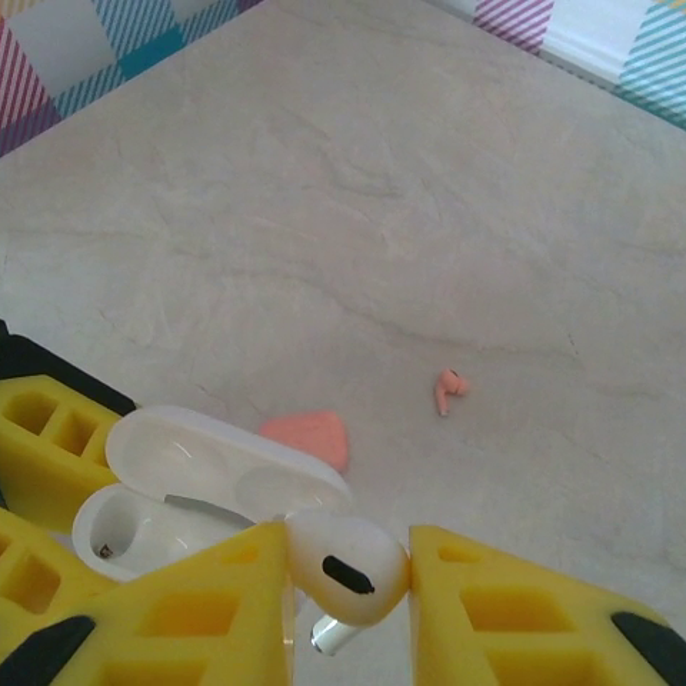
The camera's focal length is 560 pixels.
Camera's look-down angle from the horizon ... 61 deg
